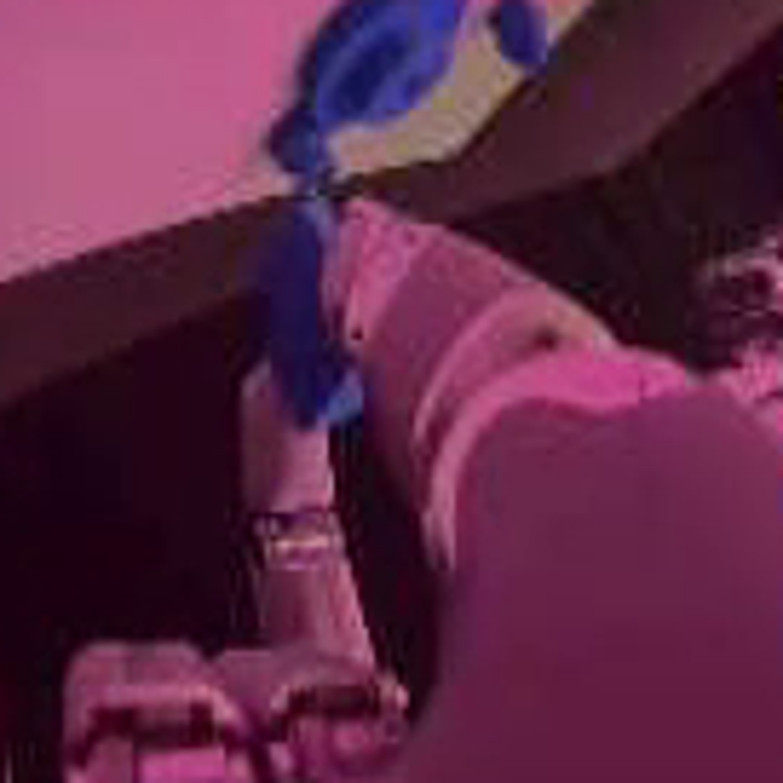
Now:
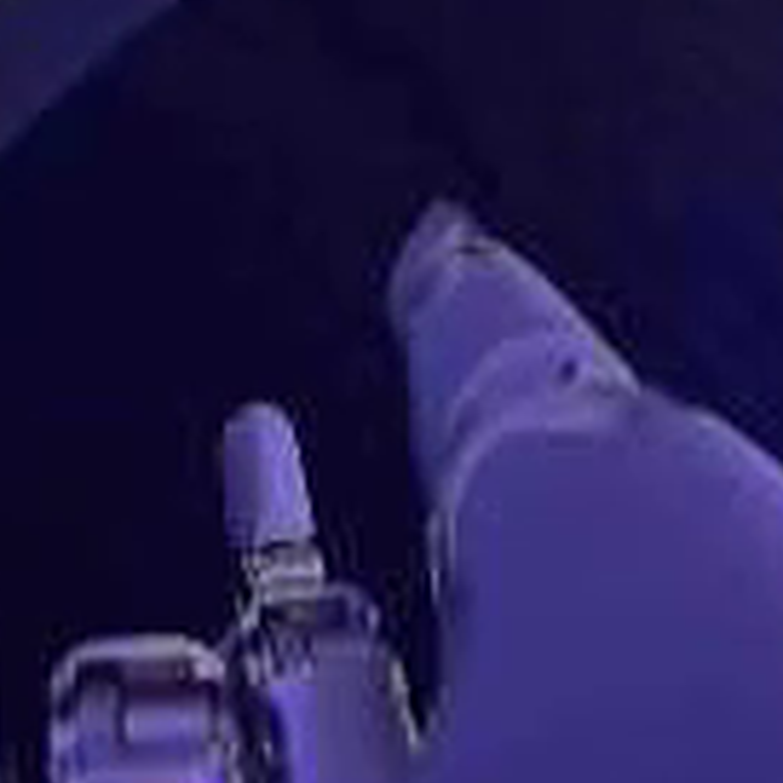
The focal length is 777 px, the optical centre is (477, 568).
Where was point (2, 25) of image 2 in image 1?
[202, 242]
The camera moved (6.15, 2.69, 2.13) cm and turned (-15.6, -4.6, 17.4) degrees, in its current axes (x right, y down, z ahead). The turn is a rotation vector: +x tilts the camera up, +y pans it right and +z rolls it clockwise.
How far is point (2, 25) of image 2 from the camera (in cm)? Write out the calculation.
Match in image 1: (202, 242)
Lens distortion: too large to triangulate
Depth ≈ 24.6 cm
